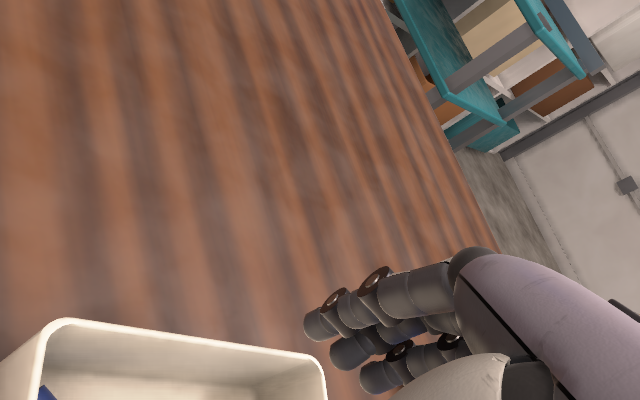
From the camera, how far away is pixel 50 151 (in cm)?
25.4

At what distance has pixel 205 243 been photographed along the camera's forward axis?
300 millimetres

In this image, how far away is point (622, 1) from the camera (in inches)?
100.36

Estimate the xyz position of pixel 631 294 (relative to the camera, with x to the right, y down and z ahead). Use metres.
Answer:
(2.132, 0.647, 3.439)

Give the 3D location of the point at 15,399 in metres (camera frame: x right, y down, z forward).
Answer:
(-0.094, 0.061, 0.154)

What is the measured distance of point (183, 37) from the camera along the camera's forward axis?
1.250 feet

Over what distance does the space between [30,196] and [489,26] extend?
2315mm

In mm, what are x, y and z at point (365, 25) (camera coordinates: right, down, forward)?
(63, -243, 699)

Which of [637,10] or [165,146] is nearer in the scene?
[165,146]

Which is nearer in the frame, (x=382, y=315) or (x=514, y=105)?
(x=382, y=315)

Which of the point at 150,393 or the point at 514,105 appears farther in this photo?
the point at 514,105

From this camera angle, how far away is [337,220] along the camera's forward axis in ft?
1.360

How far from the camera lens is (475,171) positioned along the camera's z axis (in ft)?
11.026

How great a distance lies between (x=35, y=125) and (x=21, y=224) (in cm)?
5.8

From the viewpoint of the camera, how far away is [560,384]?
2.73 inches

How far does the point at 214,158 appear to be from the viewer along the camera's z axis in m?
0.341

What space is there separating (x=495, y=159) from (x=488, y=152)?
0.099 metres

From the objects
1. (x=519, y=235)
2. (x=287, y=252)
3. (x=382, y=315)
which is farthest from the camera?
(x=519, y=235)

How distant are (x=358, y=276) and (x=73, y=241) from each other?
220 mm

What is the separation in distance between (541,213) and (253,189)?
3.873m

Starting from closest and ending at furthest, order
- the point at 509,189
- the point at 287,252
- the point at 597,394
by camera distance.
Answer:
the point at 597,394 → the point at 287,252 → the point at 509,189

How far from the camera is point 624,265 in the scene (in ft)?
11.406

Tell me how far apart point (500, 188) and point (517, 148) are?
1.785 ft
